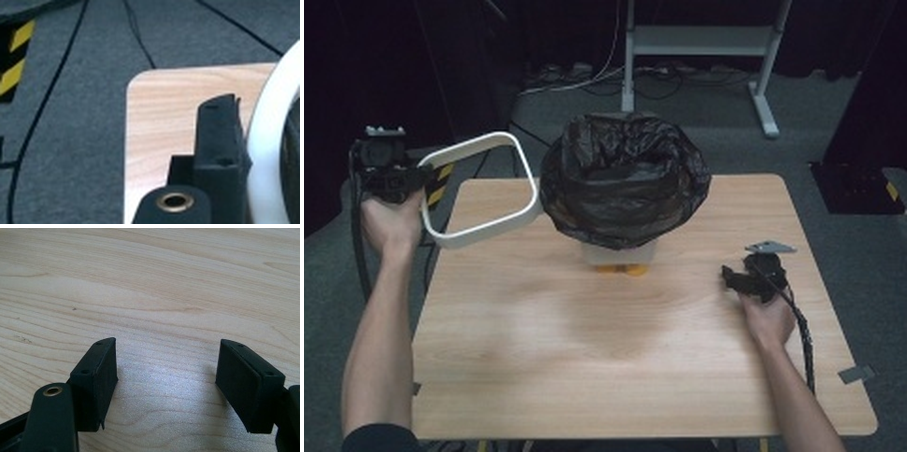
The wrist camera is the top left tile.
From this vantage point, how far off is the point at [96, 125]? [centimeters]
Close to 117.5 centimeters.
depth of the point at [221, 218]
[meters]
Somewhere near 0.078 meters.
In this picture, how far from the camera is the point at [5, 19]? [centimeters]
Around 140.4 centimeters.
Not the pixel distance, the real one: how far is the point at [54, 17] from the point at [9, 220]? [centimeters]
My estimate is 66.1 centimeters.
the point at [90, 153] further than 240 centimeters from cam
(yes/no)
No
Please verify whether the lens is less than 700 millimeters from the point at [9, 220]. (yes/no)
No
